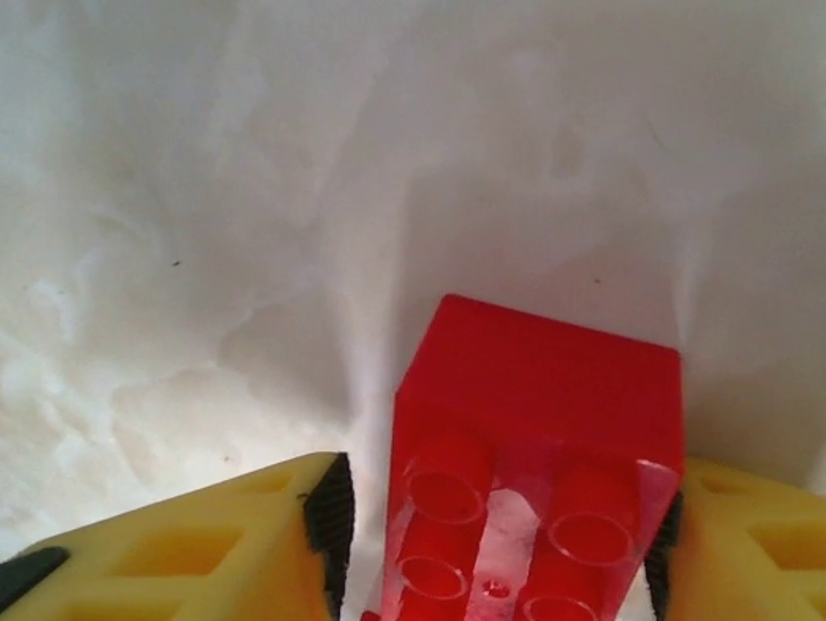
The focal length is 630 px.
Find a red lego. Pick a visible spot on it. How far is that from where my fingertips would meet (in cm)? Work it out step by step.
Where the fingertips would meet: pixel (496, 482), depth ≈ 9.3 cm
Red lego: pixel (535, 461), depth ≈ 6.8 cm
Forward = object depth − fingertip depth = 6.8 − 9.3 = -2.5 cm
Right of the fingertips ≈ 0.4 cm
Down from the fingertips ≈ -1.2 cm
Total distance = √(forward² + right² + down²) = √((-2.5)² + 0.4² + (-1.2)²) = 2.8 cm
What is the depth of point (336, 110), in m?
0.072
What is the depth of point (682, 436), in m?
0.068
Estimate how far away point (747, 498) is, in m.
0.073
